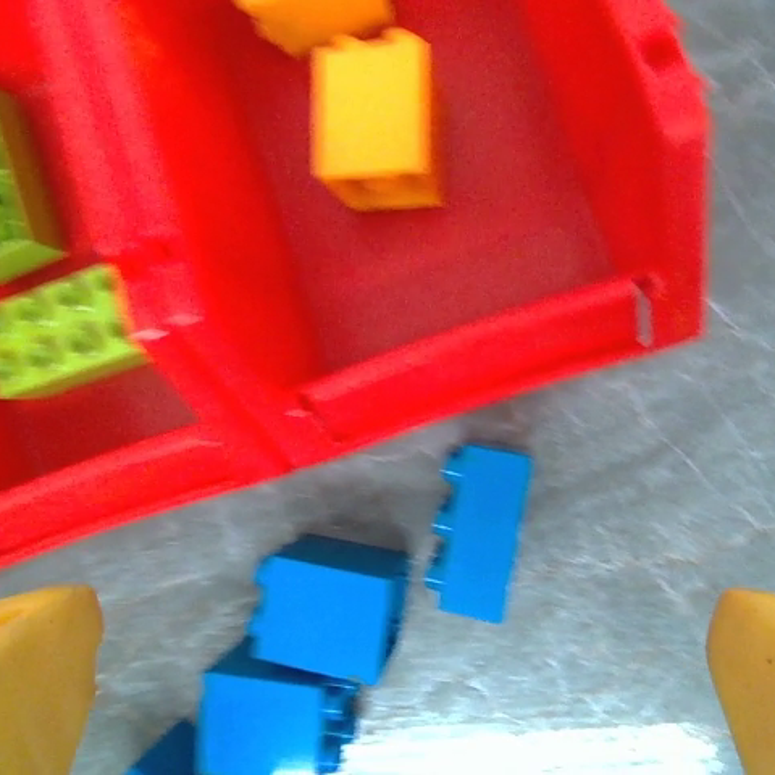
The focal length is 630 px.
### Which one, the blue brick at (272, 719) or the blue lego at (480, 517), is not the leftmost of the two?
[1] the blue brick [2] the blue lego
[2]

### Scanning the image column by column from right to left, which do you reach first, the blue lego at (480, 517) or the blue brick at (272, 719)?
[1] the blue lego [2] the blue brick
[1]

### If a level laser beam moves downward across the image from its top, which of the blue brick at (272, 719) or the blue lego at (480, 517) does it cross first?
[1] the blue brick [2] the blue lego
[2]

